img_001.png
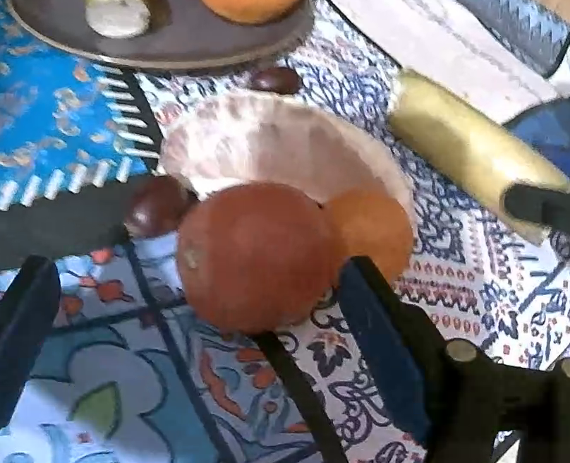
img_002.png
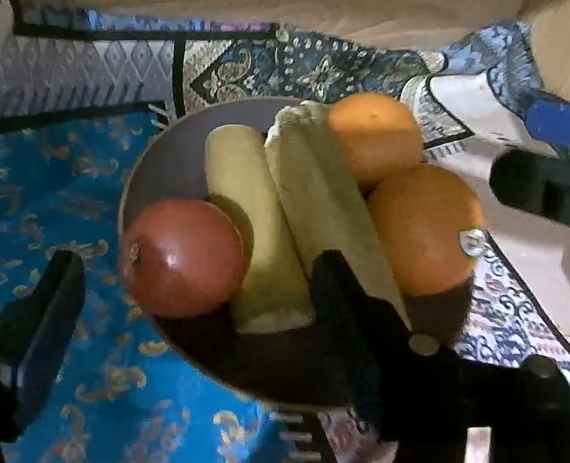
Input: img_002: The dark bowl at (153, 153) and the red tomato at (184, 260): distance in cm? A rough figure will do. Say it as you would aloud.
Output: nine centimetres
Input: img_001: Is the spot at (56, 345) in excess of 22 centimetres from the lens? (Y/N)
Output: N
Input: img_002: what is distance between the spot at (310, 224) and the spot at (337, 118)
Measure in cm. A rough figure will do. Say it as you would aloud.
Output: eight centimetres
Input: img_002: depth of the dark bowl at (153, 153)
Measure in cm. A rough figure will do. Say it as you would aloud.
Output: twenty-two centimetres
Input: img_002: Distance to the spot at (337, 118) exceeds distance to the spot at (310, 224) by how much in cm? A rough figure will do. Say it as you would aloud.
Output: five centimetres
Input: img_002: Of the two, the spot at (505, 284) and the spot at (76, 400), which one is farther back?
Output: the spot at (505, 284)
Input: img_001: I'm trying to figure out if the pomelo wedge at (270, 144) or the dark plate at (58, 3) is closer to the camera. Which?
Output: the pomelo wedge
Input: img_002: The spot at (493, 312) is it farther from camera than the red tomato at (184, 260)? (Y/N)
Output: Y
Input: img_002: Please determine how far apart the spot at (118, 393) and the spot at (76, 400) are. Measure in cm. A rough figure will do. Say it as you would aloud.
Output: two centimetres
